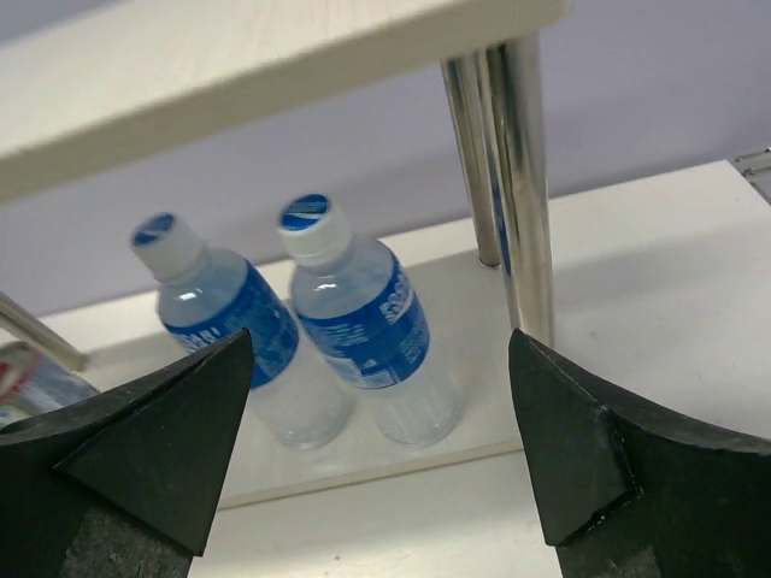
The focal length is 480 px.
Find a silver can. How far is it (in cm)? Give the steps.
Pixel: (36, 384)
Edge pixels: (25, 412), (54, 361)
Size in the image = √((54 - 25)² + (412 - 361)²) = 59 px
Physical size ≈ 3.9 cm
Distance = focal length × physical size / size in the image = 480 × 3.9 / 59 = 31.7 cm
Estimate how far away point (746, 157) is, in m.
0.554
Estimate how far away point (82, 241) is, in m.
0.610
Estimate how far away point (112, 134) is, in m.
0.145
